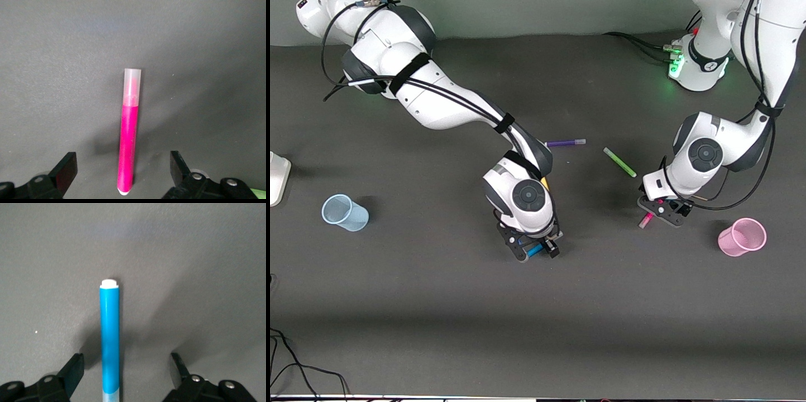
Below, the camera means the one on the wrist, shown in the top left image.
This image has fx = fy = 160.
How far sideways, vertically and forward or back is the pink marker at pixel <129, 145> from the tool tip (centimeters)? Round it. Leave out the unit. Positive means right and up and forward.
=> +1, +2, +0
